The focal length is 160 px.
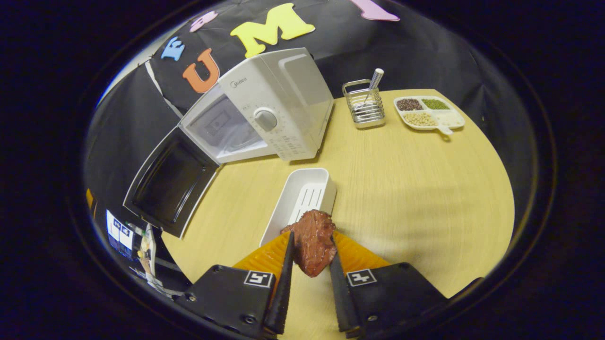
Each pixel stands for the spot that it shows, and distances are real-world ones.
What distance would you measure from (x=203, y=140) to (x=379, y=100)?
55.2cm

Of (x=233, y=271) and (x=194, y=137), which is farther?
(x=194, y=137)

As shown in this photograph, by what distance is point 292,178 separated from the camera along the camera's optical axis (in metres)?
0.248

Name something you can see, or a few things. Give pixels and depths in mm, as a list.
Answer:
- white tray (303, 199): 249 mm
- food (313, 241): 118 mm

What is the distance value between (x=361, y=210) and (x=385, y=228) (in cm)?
5.1

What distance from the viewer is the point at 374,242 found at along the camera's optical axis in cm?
17.3

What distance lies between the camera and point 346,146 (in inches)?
12.76

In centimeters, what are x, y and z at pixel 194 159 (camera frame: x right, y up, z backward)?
(-38.4, 5.6, -41.9)

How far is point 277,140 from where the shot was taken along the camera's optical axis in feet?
0.909

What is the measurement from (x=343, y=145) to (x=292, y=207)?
19.2 centimetres

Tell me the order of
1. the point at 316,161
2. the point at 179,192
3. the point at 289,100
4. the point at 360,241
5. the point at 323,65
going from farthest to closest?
the point at 323,65 > the point at 179,192 > the point at 316,161 > the point at 289,100 > the point at 360,241

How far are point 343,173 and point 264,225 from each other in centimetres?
18.8

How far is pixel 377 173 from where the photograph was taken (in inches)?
9.73

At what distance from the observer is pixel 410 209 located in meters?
0.176

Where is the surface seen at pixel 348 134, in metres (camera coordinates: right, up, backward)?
(0.106, 0.108, -0.347)

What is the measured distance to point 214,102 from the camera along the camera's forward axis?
26.1 centimetres

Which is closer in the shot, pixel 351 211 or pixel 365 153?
pixel 351 211

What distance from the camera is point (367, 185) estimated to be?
9.47 inches
